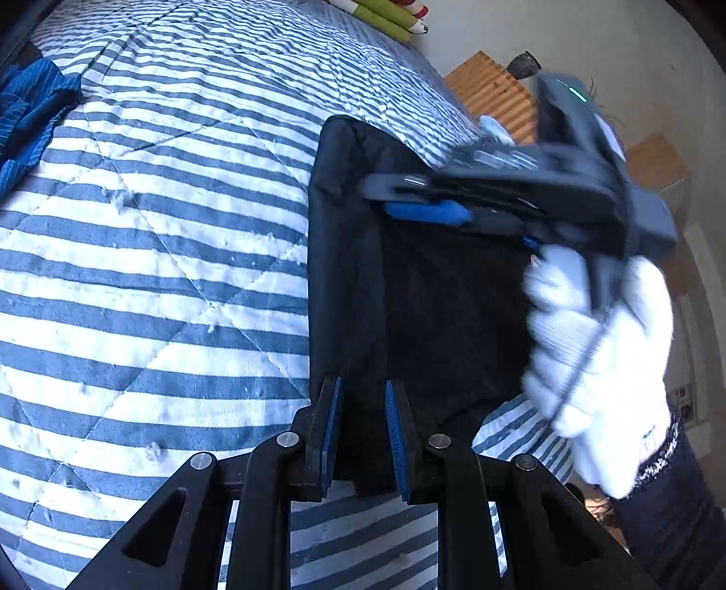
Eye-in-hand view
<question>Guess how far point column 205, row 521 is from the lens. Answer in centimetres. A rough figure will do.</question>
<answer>The depth is 4 cm.</answer>
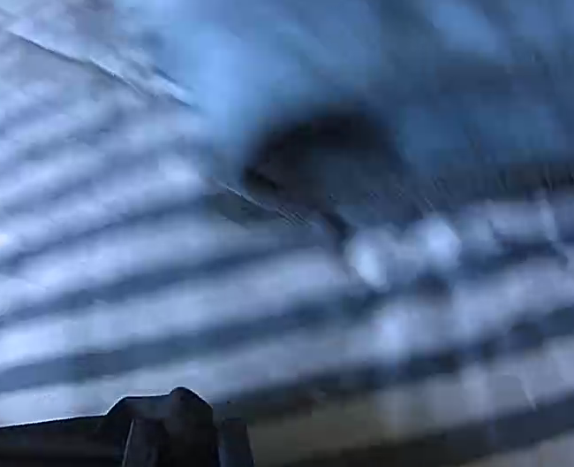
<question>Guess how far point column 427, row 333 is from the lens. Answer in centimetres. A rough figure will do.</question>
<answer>The depth is 14 cm.</answer>
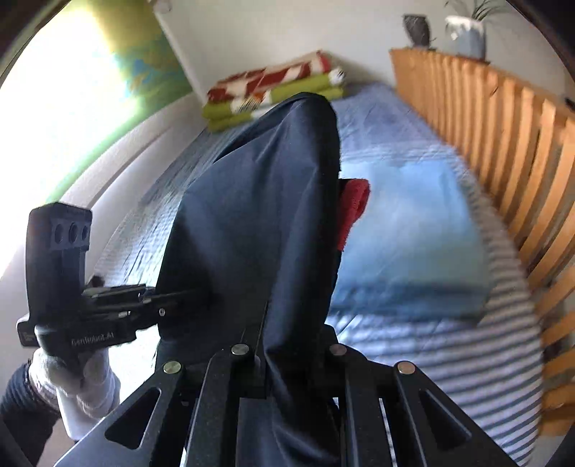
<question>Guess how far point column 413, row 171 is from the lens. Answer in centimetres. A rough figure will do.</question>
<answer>The depth is 40 cm.</answer>
